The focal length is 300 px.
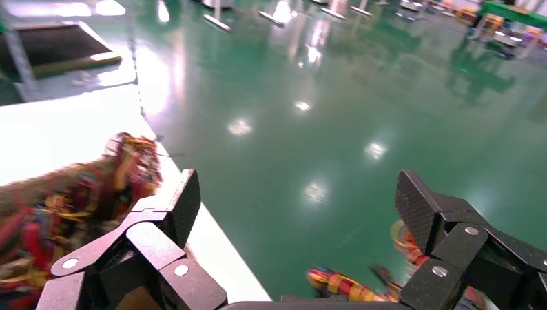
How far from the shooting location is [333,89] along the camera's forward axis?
9.486 feet

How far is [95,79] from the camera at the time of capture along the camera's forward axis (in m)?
1.655

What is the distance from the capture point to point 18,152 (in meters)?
0.786

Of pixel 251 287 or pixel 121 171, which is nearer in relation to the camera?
pixel 121 171

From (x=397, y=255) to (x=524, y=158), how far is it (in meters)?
1.894

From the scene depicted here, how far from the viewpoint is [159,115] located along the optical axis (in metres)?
2.060

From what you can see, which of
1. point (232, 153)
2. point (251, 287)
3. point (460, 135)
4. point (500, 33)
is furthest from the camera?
point (500, 33)

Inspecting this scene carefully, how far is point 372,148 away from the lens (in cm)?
221.9

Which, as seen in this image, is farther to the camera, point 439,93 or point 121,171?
point 439,93

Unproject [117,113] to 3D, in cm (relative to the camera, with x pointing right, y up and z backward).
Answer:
(-51.6, 13.8, -99.8)

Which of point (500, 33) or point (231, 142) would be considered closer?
point (231, 142)

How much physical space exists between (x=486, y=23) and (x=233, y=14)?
4.491 m

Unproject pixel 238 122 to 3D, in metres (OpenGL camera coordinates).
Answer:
(-0.249, 0.234, -2.167)

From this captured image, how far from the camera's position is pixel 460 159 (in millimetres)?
2321

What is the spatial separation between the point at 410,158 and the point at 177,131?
1.666 metres

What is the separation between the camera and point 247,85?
2.612 m

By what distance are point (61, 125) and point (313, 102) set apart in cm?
199.7

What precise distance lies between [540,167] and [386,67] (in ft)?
6.176

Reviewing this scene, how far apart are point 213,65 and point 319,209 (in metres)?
1.785

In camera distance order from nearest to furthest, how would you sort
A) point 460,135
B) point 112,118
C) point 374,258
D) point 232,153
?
point 112,118, point 374,258, point 232,153, point 460,135

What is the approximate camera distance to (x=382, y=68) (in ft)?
11.803

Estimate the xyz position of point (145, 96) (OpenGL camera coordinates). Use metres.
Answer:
(-0.931, 0.429, -2.204)

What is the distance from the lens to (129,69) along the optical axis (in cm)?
179.5
